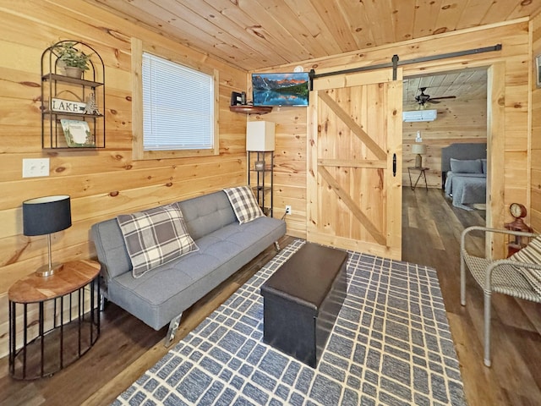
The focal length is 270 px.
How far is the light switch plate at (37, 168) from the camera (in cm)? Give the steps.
Endpoints: (21, 168), (49, 168)
Actual size ≈ 18.9 cm
Apparent size = 49 − 21 = 28 px
Depth = focal length × actual size / apparent size = 270 × 18.9 / 28 = 182.2 cm
